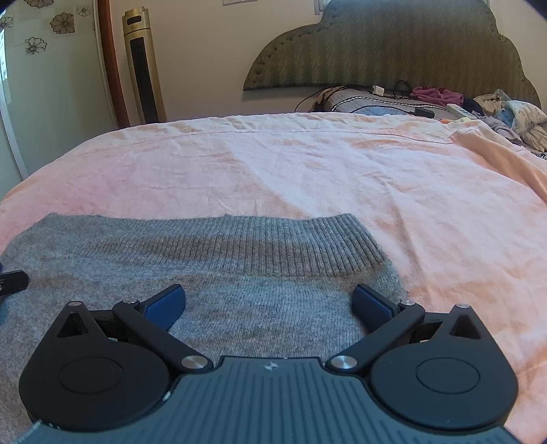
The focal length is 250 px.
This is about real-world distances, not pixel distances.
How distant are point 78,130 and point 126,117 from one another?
345mm

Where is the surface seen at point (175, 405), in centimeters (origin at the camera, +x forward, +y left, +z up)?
(4.1, 2.0, -3.7)

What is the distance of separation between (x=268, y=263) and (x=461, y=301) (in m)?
0.131

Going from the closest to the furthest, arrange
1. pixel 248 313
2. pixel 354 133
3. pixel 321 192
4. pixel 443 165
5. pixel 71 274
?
1. pixel 248 313
2. pixel 71 274
3. pixel 321 192
4. pixel 443 165
5. pixel 354 133

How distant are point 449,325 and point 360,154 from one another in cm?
28.8

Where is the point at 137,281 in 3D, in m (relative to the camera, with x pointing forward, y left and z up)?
(0.145, 0.086, -0.034)

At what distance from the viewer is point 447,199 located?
0.705ft

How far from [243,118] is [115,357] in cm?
54.2

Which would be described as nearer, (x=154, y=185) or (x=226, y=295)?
(x=226, y=295)

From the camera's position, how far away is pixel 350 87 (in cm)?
100.5

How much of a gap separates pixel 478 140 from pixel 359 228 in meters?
0.343

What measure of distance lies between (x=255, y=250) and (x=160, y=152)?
332 millimetres

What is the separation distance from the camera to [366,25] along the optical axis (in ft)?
2.779

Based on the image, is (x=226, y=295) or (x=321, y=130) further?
(x=321, y=130)

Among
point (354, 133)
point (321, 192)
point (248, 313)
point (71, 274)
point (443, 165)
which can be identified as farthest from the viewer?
point (354, 133)

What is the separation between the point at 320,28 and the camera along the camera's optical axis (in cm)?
89.2

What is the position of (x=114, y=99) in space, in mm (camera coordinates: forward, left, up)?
(1102, 889, 733)

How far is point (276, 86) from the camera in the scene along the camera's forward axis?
1.090 m

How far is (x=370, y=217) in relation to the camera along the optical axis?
0.681ft

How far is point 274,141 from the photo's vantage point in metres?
0.375

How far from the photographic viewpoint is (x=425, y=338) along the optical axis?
7.5cm

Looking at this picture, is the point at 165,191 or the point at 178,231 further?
the point at 165,191

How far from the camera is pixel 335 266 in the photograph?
14.4 cm
